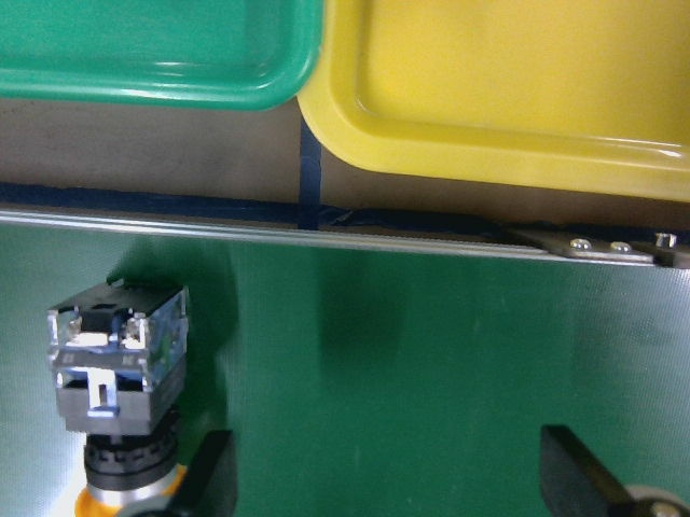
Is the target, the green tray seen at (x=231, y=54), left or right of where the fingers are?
Left.
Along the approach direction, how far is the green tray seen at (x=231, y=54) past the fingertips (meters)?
0.07 m.
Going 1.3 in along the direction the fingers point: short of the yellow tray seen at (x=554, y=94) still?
Yes.
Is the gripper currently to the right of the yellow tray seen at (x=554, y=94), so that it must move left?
No.
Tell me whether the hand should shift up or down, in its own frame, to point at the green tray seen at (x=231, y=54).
Up.
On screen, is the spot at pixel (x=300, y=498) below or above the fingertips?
Below.
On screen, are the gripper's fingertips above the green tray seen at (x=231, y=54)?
No.
